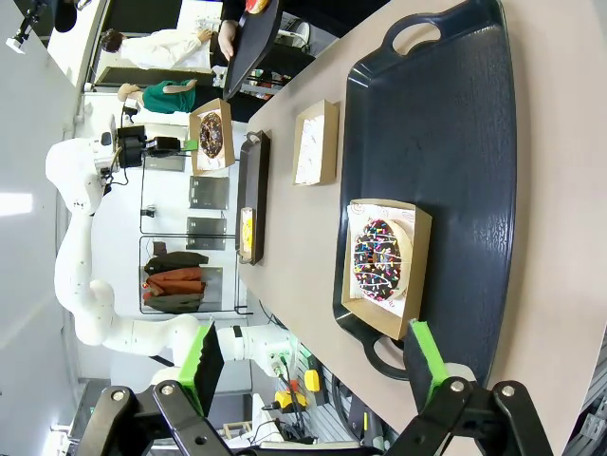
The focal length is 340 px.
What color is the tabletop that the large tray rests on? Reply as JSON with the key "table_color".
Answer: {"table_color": "beige"}
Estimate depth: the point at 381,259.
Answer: Depth: 0.37 m.
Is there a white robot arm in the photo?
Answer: Yes, there is a white robot arm in the photo.
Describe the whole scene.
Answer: The photo, turned on its side, shows a light-colored table with dark trays and small open boxes, some of them holding donuts with sprinkles. A white robot arm stands over the table, and a black gripper with green-lined fingers is at the edge of the view. People and hanging jackets can be seen in the background of the room.
